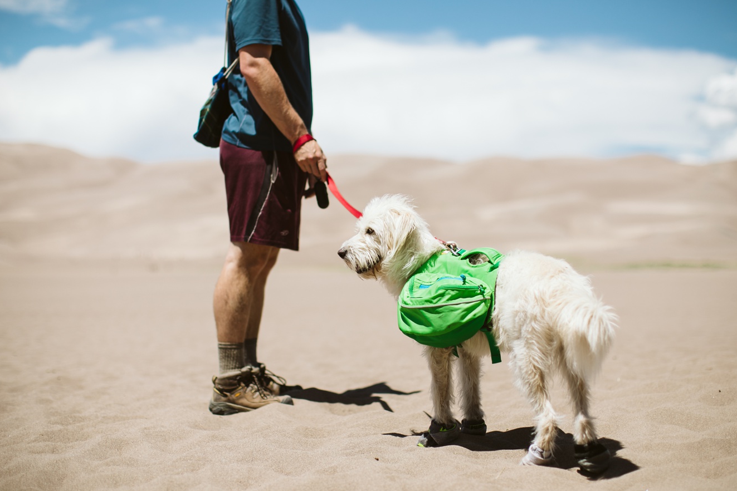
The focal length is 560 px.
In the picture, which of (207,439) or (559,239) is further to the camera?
(559,239)

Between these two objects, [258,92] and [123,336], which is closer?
[258,92]

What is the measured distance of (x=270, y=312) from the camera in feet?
40.8

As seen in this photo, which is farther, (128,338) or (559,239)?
(559,239)

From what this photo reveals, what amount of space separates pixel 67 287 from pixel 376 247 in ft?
62.6

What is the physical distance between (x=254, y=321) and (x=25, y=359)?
12.2ft

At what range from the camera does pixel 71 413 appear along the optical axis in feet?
13.2

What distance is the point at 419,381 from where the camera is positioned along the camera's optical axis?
535 cm

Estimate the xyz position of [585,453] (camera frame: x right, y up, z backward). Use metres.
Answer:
(1.04, -1.00, -2.67)

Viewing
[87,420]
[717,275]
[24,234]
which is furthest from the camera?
[24,234]

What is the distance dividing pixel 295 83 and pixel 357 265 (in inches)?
61.6

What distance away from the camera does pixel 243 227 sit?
12.7 ft

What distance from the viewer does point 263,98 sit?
3.72m

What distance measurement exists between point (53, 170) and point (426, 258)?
87.5 metres

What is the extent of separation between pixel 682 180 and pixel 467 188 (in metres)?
22.6

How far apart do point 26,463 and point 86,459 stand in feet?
0.94

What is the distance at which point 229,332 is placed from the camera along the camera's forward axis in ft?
12.9

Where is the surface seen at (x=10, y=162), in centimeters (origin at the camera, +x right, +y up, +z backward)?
(-4904, 1144, -7755)

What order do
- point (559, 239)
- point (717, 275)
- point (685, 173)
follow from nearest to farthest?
point (717, 275) < point (559, 239) < point (685, 173)

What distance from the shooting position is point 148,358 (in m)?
6.81

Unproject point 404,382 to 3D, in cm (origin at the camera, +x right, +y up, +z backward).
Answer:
(34, -129, -528)

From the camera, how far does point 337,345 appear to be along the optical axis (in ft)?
25.8

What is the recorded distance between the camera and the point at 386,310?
42.6ft
